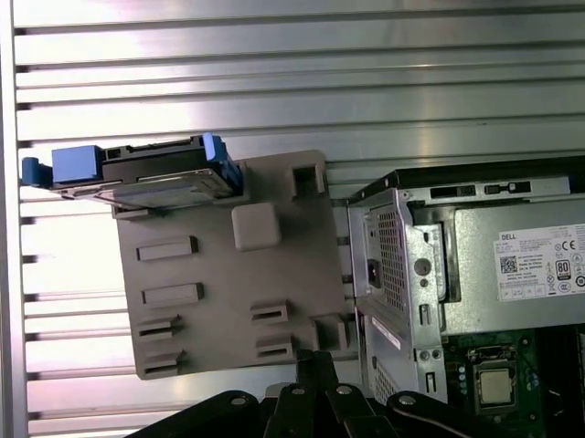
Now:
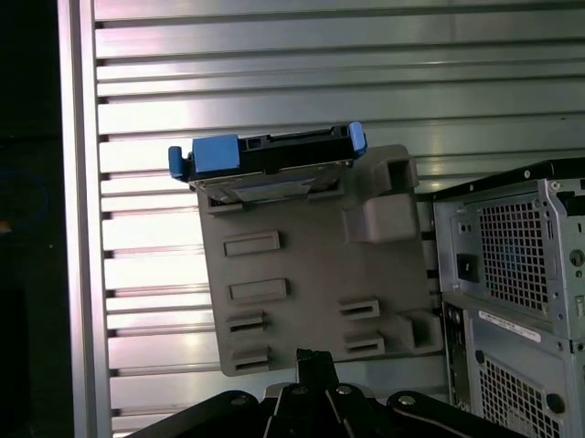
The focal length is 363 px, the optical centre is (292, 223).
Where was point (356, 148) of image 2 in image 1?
[208, 158]
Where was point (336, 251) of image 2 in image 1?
[250, 256]
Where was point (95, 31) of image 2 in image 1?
[14, 37]
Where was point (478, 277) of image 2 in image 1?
[380, 283]
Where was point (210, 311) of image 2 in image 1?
[127, 315]
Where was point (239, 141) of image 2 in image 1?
[98, 152]
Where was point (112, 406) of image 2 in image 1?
[30, 409]
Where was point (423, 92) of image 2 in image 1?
[341, 98]
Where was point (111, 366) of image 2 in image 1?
[28, 370]
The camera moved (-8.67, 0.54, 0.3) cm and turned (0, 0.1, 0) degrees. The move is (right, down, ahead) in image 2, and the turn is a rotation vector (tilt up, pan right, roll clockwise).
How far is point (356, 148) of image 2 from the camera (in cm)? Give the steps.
In image 1: (208, 158)
Lens distortion: small
Corrected for the turn = (208, 158) rotated by (0, -0.1, 0) degrees = (207, 158)
Shift in x = 207 − 356 = -149 px
Pixels from centre = 207 − 292 = -85 px
Depth = (focal length × move right − pixels from centre × move ahead) / shift = (363 × (-8.67) − (-85) × 0.3) / (-149) = (-3147.21 − (-25.5)) / (-149) = -3121.71 / (-149) = 21.0 cm
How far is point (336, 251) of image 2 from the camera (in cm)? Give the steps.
In image 1: (250, 256)
Lens distortion: small
Corrected for the turn = (250, 256) rotated by (0, -0.1, 0) degrees = (249, 256)
Shift in x = 249 − 336 = -87 px
Pixels from centre = 249 − 292 = -43 px
Depth = (focal length × move right − pixels from centre × move ahead) / shift = (363 × (-8.67) − (-43) × 0.3) / (-87) = (-3147.21 − (-12.9)) / (-87) = -3134.31 / (-87) = 36.0 cm
